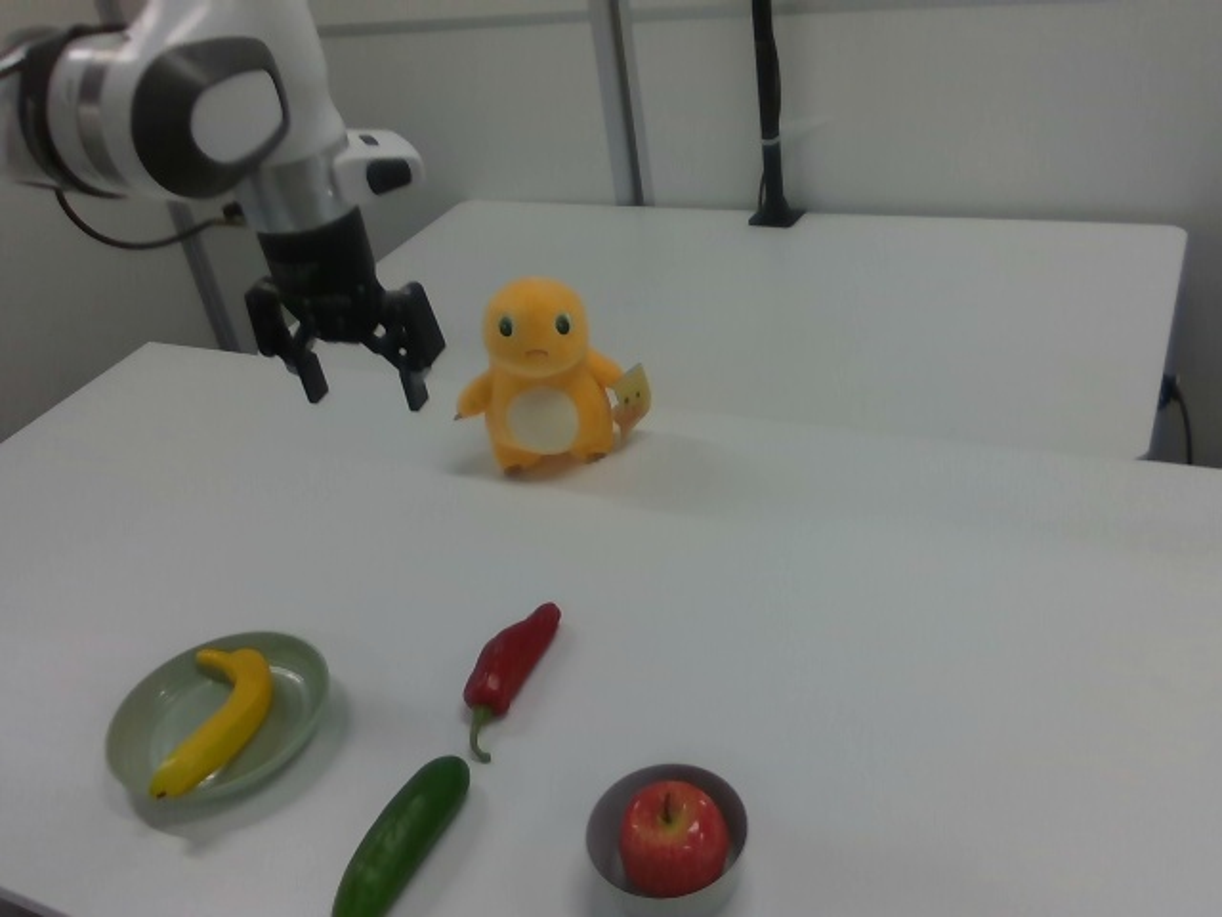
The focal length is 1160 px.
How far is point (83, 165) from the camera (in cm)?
70.2
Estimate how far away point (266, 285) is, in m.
0.895
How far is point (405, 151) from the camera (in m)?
0.818
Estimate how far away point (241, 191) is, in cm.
79.0
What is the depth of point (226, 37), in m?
0.702
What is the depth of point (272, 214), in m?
0.791
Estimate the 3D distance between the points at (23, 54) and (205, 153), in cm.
14.2
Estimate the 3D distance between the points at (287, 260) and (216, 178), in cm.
12.1
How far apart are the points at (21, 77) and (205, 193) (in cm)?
12.9
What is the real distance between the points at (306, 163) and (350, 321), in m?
0.129
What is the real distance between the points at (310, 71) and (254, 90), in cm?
6.4
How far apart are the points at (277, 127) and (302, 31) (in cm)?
7.1
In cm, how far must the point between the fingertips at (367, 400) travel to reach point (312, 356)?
5.6
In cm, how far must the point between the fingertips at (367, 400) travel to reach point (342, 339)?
6.6
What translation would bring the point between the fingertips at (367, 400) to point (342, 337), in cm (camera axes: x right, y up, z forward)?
-0.9, 4.6, -4.9
